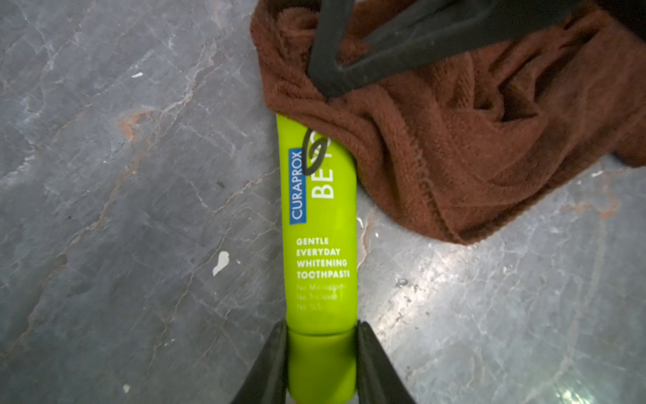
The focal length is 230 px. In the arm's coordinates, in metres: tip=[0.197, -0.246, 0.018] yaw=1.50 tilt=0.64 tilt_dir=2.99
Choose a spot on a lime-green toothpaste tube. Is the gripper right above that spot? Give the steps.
Lime-green toothpaste tube: pixel (320, 245)
Going straight down, the gripper lands at: (321, 331)
Gap right in the picture ≈ 0.000 m
Gap up in the picture ≈ 0.034 m
Picture right, in the arm's axes = (cos(yaw), sin(yaw)) = (cos(1.50), sin(1.50)) = (0.071, 0.997)
Picture up, in the arm's axes = (-sin(yaw), cos(yaw)) = (-0.997, 0.071)
Move = gap right × picture right + gap up × picture up = 0.000 × (0.071, 0.997) + 0.034 × (-0.997, 0.071) = (-0.034, 0.002) m
Target = tip + move = (0.197, -0.246) + (-0.034, 0.002) = (0.163, -0.244) m
Length of the move = √((-0.034)² + 0.002²) = 0.034 m
Lined up (within 0.02 m)? 0.034 ≥ 0.02, so no
